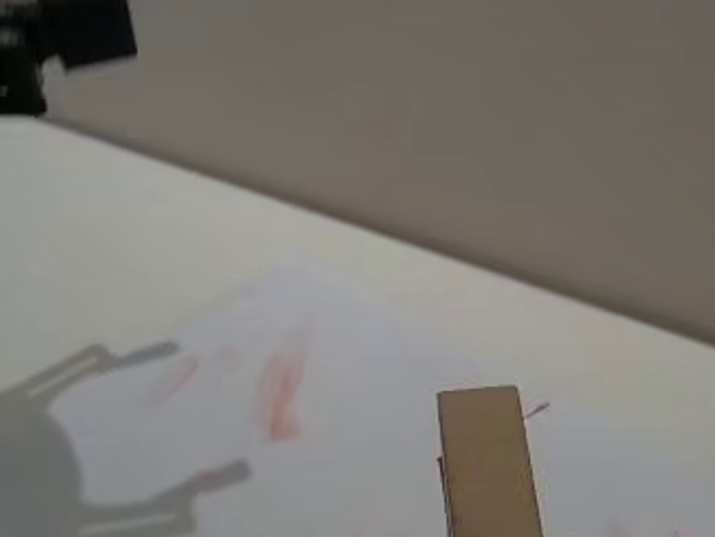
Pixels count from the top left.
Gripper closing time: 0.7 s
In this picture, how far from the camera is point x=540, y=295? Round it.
The camera is 42 centimeters from point x=540, y=295.
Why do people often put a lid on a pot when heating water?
A lid keeps the heat in, so the water boils sooner.
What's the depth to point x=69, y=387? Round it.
I'd say 38 centimeters.
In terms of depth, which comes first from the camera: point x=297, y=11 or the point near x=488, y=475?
the point near x=488, y=475
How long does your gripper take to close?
My gripper takes 0.7 s to close.
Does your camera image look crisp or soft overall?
Soft and slightly blurry
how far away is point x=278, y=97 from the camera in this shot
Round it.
Close to 48 centimeters.
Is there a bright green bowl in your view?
No
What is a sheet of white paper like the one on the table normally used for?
Writing or drawing on
